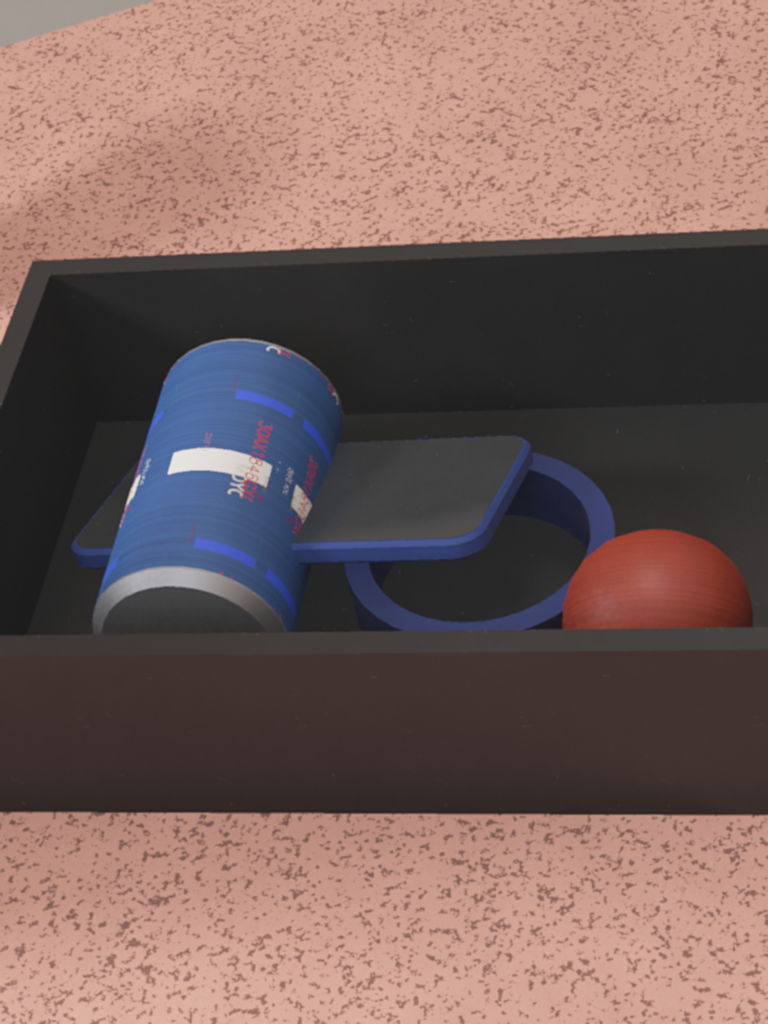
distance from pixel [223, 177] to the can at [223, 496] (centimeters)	28.7
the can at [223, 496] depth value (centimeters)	86.6
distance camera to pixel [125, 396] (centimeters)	99.6
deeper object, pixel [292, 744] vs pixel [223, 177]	pixel [223, 177]
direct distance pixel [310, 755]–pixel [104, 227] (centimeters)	35.2
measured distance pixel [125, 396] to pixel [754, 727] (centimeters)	31.3
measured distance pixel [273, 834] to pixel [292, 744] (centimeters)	3.7
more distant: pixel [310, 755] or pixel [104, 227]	pixel [104, 227]
